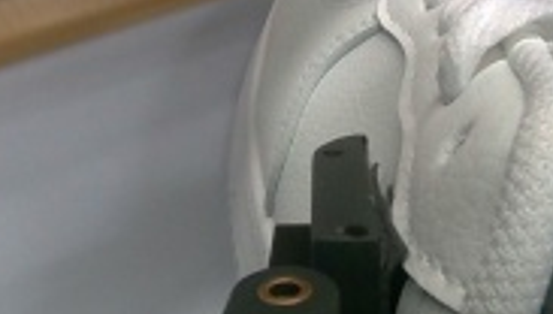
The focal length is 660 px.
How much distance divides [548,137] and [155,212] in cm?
13.1

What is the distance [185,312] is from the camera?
172 mm

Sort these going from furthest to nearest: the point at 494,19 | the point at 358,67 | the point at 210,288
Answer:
1. the point at 210,288
2. the point at 358,67
3. the point at 494,19

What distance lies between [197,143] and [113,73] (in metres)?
0.040

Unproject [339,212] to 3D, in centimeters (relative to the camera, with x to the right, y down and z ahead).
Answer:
(0.9, 0.8, 9.0)

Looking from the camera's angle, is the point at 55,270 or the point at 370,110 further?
the point at 55,270

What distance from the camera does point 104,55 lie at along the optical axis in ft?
0.750

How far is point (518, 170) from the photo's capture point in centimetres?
8.0

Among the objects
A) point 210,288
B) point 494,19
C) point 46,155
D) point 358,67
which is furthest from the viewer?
point 46,155

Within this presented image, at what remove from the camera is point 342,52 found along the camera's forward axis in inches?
5.97

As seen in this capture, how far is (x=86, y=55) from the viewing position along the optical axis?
0.748ft

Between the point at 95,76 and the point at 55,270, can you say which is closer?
the point at 55,270

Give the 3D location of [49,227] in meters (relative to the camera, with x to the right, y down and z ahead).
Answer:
(-0.061, 0.020, 0.187)

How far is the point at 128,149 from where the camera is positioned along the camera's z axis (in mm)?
205

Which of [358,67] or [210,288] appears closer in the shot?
[358,67]

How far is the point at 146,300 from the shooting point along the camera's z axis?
0.571 feet

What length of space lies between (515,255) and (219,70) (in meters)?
0.163

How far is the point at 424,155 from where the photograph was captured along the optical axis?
0.097 meters

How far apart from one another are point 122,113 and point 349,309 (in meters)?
0.145

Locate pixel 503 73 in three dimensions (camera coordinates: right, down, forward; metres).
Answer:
(0.035, -0.013, 0.100)

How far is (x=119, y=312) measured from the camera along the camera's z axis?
172mm

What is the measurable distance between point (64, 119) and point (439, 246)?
154mm

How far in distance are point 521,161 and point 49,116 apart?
0.165 metres
